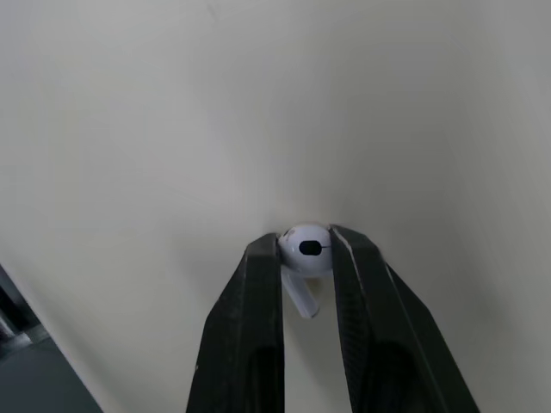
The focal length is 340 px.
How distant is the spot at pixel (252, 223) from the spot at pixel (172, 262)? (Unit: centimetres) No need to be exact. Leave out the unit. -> 3
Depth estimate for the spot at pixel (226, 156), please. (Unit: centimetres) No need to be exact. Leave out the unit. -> 10
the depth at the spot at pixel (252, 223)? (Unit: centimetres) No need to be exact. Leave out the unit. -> 10
